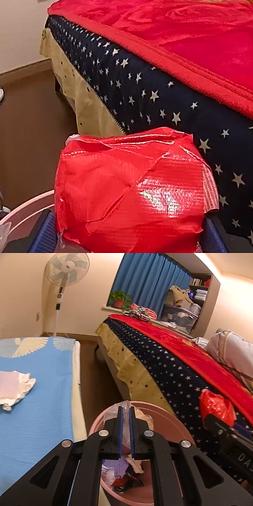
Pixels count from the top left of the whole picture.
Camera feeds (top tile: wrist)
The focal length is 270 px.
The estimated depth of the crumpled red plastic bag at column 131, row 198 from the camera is 10 centimeters.
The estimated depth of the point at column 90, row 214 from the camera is 11 centimeters.
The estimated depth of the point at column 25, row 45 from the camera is 149 centimeters.
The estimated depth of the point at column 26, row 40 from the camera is 147 centimeters.
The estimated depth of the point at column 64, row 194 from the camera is 12 centimeters.
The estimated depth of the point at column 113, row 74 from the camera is 35 centimeters.
